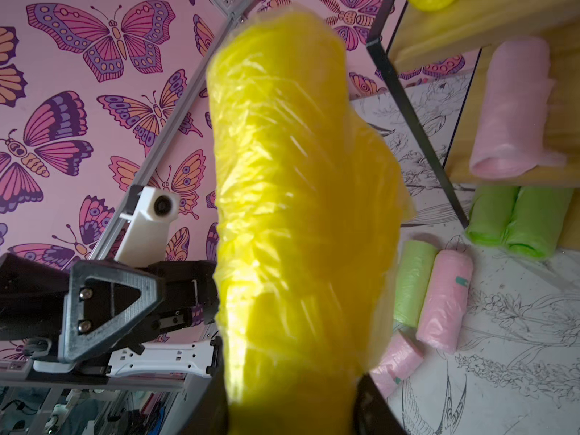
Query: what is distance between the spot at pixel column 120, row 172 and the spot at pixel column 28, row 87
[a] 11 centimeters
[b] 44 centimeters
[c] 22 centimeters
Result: [c] 22 centimeters
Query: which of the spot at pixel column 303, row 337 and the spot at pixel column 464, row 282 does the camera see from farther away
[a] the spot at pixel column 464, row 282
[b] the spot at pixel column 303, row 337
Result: [a] the spot at pixel column 464, row 282
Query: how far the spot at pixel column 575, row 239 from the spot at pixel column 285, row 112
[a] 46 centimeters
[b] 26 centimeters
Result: [a] 46 centimeters
